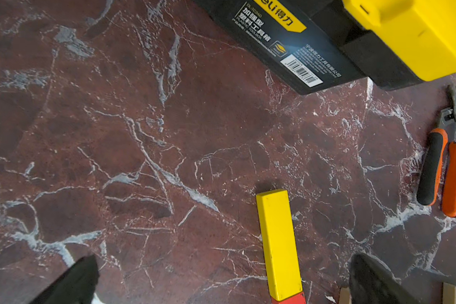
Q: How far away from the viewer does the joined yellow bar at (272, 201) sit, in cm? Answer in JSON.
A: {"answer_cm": 25.1}
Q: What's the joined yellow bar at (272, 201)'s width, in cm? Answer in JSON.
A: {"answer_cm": 3.2}
